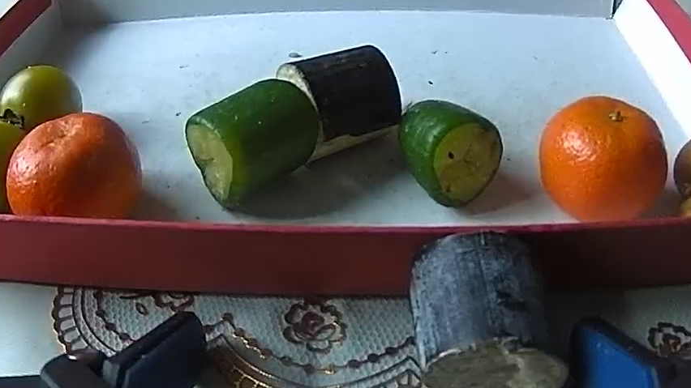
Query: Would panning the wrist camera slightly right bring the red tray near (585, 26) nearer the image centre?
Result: Yes.
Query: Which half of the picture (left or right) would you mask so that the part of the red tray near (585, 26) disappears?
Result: Right.
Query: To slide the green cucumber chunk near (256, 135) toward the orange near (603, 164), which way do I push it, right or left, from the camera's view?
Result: Right.
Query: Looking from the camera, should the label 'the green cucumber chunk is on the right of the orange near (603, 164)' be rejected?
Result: Yes.
